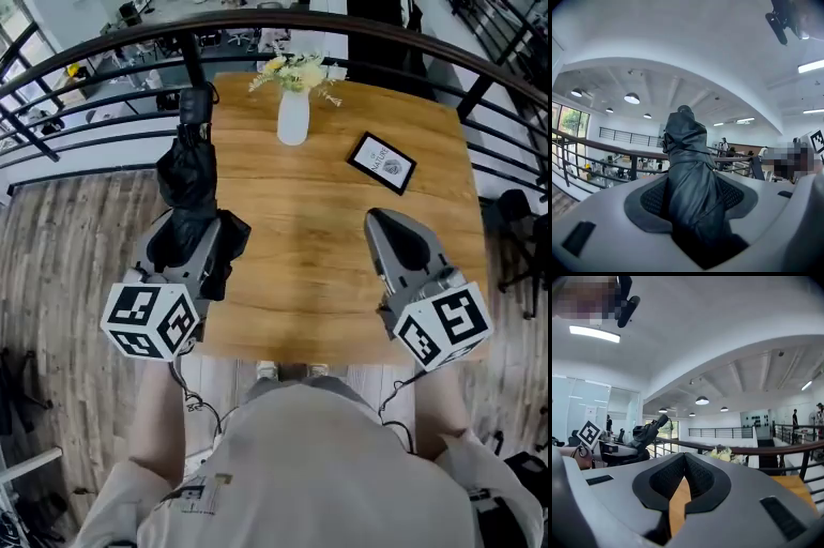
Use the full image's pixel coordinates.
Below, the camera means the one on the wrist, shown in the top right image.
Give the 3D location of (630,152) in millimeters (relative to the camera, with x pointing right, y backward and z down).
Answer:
(-659, -806, 196)

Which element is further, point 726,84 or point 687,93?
point 687,93

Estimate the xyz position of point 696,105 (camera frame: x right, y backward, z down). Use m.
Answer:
(0.544, -5.090, -1.992)

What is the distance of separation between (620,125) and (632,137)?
1367 mm

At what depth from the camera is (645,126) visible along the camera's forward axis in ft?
19.757

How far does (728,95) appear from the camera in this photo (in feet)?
4.495

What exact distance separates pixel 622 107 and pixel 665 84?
4.208m

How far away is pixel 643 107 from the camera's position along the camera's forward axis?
5566 mm

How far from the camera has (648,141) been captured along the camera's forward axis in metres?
6.180

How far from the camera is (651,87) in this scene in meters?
3.651

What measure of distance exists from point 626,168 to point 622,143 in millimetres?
6292

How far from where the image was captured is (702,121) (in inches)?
293.49

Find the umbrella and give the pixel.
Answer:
(685, 143)

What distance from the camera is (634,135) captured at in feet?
18.786

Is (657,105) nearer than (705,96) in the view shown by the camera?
No

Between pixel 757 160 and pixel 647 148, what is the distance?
22.365 ft

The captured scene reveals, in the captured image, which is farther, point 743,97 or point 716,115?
point 716,115

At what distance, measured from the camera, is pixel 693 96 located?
4.240 meters
